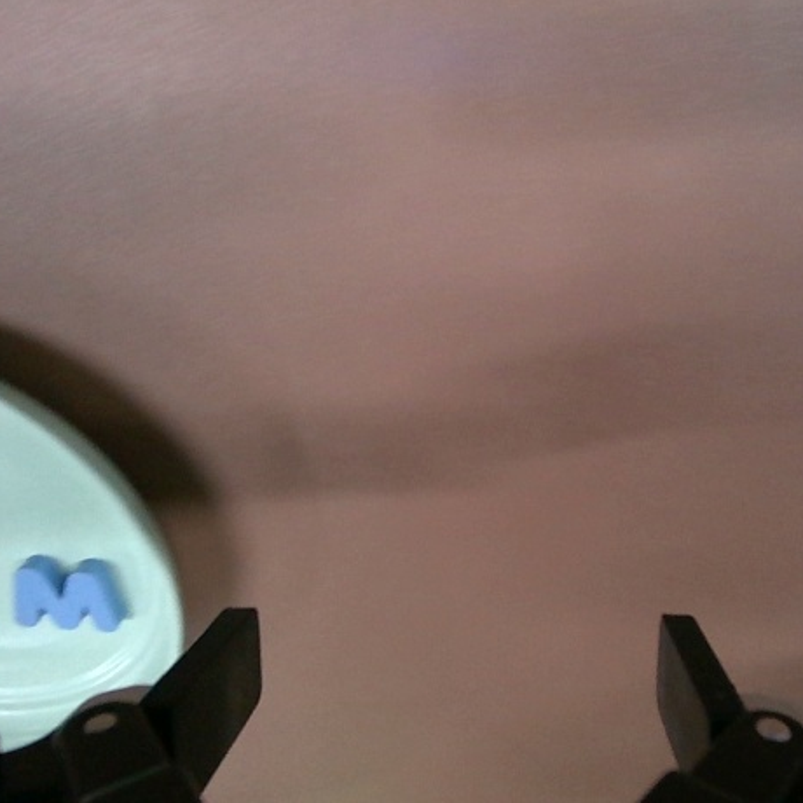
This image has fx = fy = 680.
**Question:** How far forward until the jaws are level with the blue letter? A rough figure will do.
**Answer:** 9 cm

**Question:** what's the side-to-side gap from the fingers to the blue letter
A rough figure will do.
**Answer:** 16 cm left

